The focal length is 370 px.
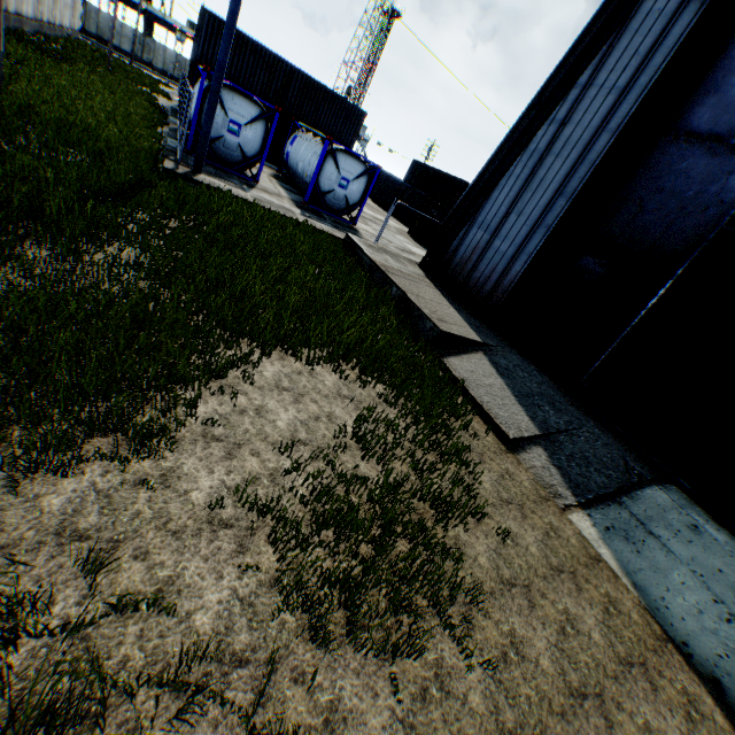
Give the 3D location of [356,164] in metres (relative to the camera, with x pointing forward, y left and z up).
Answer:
(17.45, 0.52, 9.63)

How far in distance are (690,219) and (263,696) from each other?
1125 centimetres

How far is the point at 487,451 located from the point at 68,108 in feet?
49.8

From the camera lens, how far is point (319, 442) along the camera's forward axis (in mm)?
4566

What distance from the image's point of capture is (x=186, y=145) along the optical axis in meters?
16.1

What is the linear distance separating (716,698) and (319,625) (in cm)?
478

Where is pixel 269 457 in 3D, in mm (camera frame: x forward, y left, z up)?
(4004, 1070, -982)

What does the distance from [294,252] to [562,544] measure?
331 inches

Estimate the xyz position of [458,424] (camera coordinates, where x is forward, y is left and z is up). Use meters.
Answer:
(6.66, -1.65, -1.03)

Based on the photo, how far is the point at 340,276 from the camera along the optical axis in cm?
985

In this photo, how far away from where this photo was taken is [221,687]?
2305mm

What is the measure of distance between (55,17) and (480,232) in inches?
1485

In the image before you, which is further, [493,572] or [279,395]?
[279,395]

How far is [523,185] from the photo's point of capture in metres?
11.5

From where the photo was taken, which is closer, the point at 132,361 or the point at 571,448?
the point at 132,361

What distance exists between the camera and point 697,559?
5539mm

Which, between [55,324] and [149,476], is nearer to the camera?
[149,476]

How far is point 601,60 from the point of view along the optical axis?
32.9 ft

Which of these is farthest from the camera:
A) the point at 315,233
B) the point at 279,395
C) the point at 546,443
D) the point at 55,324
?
the point at 315,233

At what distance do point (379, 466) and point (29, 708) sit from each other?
3.48m

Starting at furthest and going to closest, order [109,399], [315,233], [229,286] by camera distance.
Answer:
[315,233], [229,286], [109,399]

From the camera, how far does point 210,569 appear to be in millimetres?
2832

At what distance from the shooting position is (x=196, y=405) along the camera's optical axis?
4.07m
